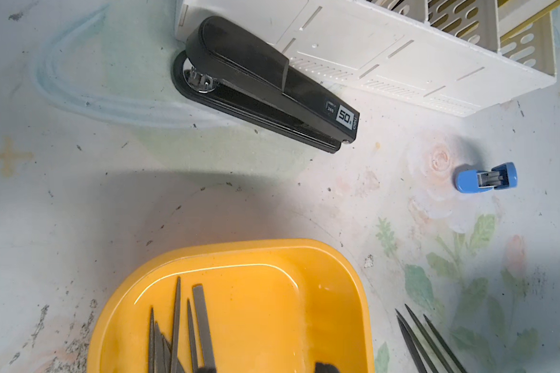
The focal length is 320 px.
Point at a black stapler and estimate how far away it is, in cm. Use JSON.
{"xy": [229, 72], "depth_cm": 20.7}
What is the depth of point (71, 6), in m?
0.221
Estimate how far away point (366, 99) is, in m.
0.317
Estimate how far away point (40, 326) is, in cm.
19.6
